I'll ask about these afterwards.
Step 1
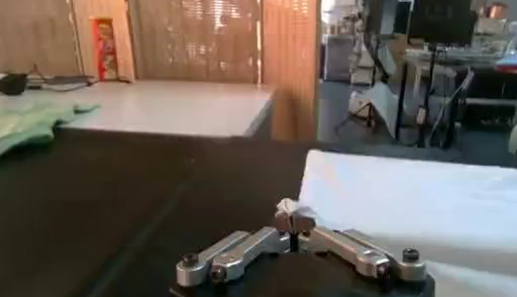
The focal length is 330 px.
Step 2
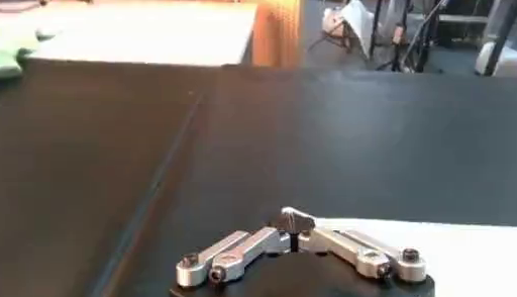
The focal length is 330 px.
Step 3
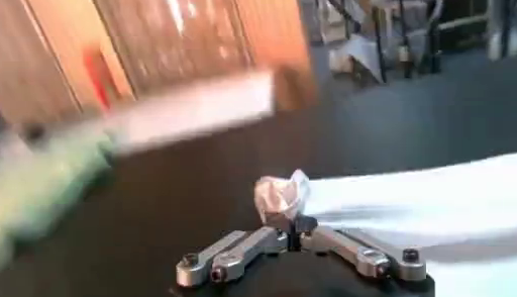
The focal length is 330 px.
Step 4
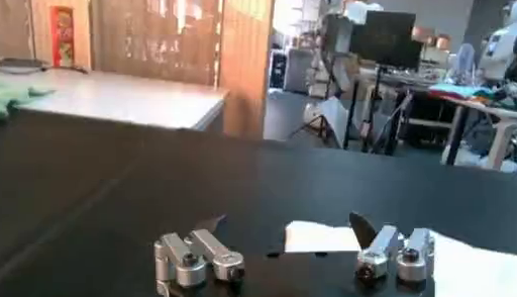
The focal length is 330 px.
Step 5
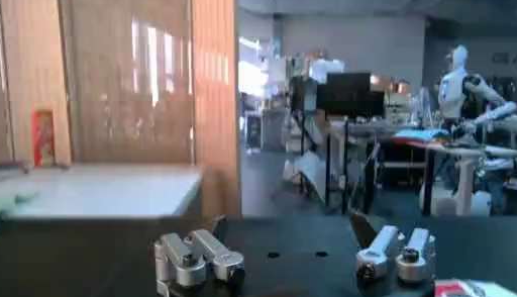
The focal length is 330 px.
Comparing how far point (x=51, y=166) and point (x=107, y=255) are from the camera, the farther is point (x=51, y=166).
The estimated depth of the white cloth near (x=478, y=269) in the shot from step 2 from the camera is 21.1cm.
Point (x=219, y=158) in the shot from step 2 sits 32.6cm from the camera.
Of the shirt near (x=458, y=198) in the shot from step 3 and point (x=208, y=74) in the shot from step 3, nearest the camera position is the shirt near (x=458, y=198) in the shot from step 3.
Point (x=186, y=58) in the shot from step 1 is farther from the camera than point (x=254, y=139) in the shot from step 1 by 74.0cm.
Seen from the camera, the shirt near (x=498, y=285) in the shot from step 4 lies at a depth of 26.6cm.
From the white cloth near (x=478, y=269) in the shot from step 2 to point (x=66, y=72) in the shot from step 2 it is 56.4cm.
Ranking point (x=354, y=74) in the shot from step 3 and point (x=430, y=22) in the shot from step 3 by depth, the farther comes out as point (x=354, y=74) in the shot from step 3.
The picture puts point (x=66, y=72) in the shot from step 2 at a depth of 51.3cm.
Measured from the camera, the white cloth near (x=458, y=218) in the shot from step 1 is 33.4cm away.
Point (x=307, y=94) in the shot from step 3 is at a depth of 109.6cm.
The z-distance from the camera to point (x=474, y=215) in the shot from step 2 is 26.1cm.
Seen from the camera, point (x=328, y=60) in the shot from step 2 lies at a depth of 309.7cm.
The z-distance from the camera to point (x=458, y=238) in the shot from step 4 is 37.7cm.
